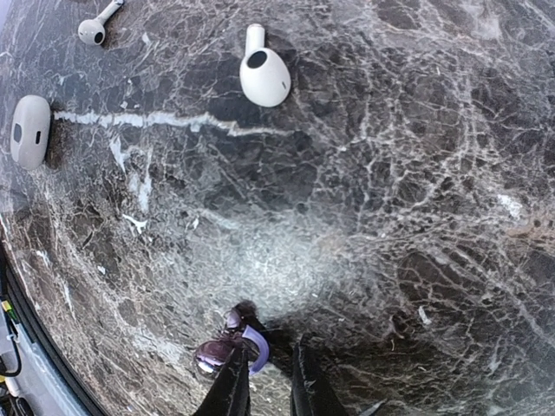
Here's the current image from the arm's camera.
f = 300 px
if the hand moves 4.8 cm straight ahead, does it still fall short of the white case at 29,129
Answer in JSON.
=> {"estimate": true}
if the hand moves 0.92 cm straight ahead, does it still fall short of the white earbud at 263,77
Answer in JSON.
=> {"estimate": true}
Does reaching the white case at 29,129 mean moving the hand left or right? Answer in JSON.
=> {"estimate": "left"}
